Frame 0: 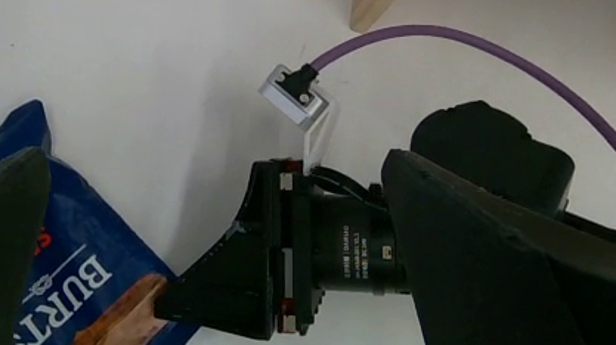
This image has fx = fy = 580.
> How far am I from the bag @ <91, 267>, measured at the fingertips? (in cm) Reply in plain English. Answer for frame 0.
The bag @ <91, 267> lies roughly 24.8 cm from the fingertips.
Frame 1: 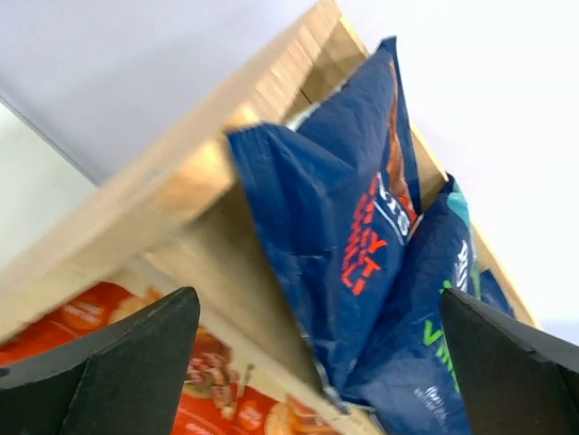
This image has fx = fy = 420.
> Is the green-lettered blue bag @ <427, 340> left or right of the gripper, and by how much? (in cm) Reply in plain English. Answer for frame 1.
The lateral move that lines the hand up with the green-lettered blue bag @ <427, 340> is 5.7 cm right.
